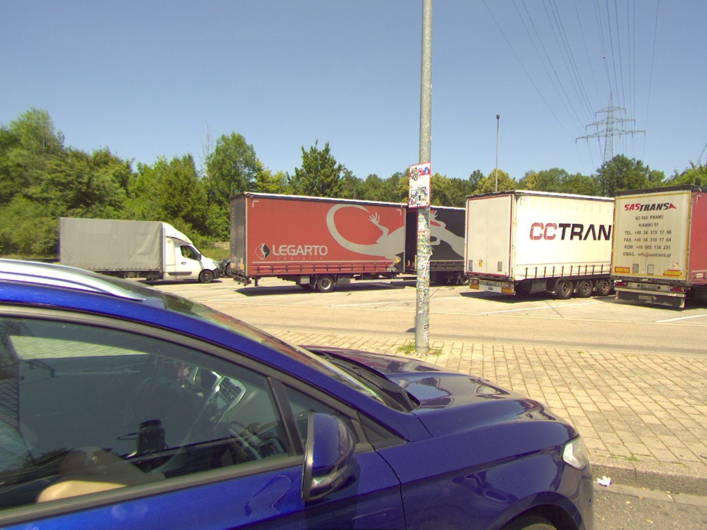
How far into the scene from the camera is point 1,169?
43507 mm

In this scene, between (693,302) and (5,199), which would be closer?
(693,302)

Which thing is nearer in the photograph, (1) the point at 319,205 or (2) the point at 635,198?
(2) the point at 635,198

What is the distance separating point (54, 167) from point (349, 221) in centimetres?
3150

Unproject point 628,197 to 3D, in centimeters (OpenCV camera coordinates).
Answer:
(996, -234, 1550)

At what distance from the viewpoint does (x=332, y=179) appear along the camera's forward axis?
45012 mm

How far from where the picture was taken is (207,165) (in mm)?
41562

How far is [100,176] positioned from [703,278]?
43968mm

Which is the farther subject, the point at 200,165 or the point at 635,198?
the point at 200,165

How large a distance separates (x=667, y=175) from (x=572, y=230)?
29020mm

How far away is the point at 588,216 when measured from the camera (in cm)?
1777

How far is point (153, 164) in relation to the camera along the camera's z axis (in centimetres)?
4438

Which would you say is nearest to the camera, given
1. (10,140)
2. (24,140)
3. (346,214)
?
(346,214)

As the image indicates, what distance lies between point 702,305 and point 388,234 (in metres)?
12.3

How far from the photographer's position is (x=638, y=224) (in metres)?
15.1

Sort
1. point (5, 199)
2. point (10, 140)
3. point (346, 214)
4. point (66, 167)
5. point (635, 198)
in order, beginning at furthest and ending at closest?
1. point (10, 140)
2. point (5, 199)
3. point (66, 167)
4. point (346, 214)
5. point (635, 198)

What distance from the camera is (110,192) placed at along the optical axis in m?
40.6

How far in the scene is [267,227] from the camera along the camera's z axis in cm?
1784

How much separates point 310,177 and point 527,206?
30.2 metres

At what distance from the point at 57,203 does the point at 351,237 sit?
28840mm

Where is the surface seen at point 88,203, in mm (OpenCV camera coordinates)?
(-22332, -5008, 37412)

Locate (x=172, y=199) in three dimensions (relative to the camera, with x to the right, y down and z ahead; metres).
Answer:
(-15.00, -5.24, 36.65)

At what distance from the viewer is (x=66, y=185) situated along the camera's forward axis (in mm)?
36870
